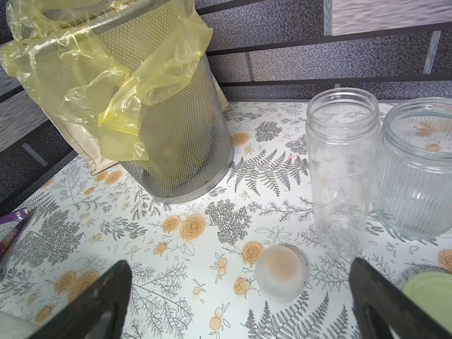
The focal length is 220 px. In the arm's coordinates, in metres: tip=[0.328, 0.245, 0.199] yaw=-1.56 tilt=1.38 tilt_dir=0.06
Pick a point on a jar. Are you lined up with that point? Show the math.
Jar: at (440, 134)
Spot straight below the gripper: below the image
Gap right in the image ≈ 0.171 m
Gap up in the image ≈ 0.122 m
Image right, in the arm's axes = (cos(yaw), sin(yaw)) = (cos(-1.56), sin(-1.56)) = (0.011, -1.000)
Image up, in the arm's axes = (-sin(yaw), cos(yaw)) = (1.000, 0.011)
Move = gap right * image right + gap up * image up = 0.171 * (0.011, -1.000) + 0.122 * (1.000, 0.011) = (0.124, -0.170) m
Goal = tip + move = (0.328, 0.245) + (0.124, -0.170) = (0.452, 0.075) m
Distance to move = sqrt(0.124^2 + (-0.170)^2) = 0.210 m
Lined up (within 0.02 m)? 0.210 >= 0.02, so no
